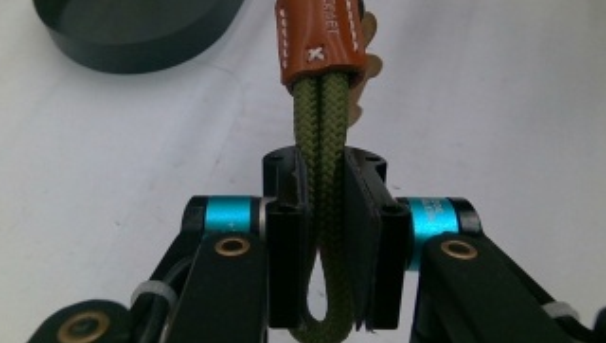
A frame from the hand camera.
Seen from the camera, which is farther off, the spot at pixel (44, 271) or the spot at pixel (169, 114)? Answer: the spot at pixel (169, 114)
How far would I have to move to get from the spot at pixel (48, 112) to the spot at pixel (356, 287) in a straight line? Answer: 27 centimetres
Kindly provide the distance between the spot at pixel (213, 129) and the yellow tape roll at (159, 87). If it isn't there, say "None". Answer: None
